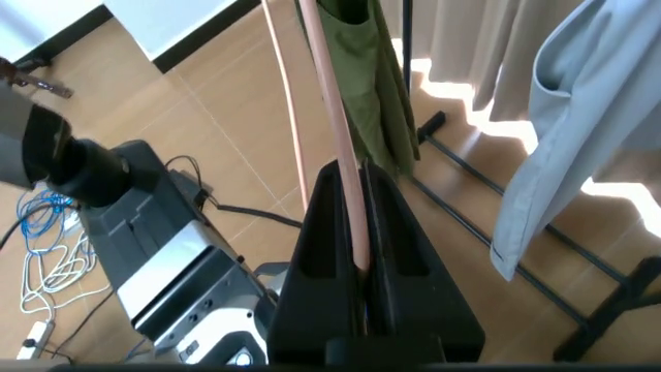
Say the depth of point (247, 349). Use m.
=> Point (247, 349) lies at roughly 0.389 m from the camera.
Camera-to-point (612, 99) range? Use m.
=> From where the picture was taken, point (612, 99) is about 0.292 m away.
what is distance of point (429, 47) to the camera
Use m.
=> Point (429, 47) sits 1.040 m from the camera.
